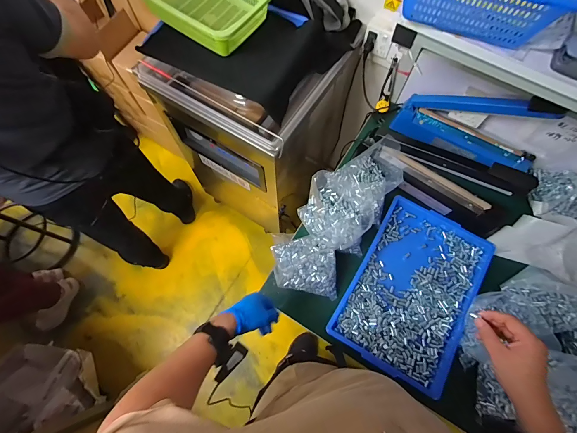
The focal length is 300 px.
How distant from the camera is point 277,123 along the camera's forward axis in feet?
2.523

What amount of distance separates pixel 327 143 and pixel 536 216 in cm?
81.5

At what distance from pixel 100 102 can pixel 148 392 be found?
0.749m

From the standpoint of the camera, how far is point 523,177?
63.5cm

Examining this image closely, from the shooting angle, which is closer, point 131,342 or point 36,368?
point 36,368

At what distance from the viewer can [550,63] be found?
0.473 metres

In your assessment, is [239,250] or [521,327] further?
[239,250]

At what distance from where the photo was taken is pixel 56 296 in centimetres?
137.2

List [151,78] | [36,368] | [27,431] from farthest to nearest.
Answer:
[36,368] → [27,431] → [151,78]

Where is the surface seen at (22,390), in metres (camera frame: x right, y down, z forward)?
(-0.968, 0.631, 1.091)

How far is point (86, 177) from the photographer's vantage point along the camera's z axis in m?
0.824

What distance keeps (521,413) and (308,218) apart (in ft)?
1.737

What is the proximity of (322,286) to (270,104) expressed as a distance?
1.548ft

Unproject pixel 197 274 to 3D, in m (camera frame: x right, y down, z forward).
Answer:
(-0.460, 0.291, 1.513)

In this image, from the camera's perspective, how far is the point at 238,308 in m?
0.572

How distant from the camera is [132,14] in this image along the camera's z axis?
115.7 centimetres

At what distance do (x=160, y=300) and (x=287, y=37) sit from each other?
4.175ft

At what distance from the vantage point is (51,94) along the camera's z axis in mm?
658

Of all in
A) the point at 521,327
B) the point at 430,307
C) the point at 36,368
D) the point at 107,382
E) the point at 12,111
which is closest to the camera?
the point at 521,327

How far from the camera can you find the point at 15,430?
98.7 centimetres

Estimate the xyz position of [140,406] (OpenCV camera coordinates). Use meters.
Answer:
(-0.192, 0.247, 0.390)

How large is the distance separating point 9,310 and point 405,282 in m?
1.518

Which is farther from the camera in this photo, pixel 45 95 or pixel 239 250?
pixel 239 250
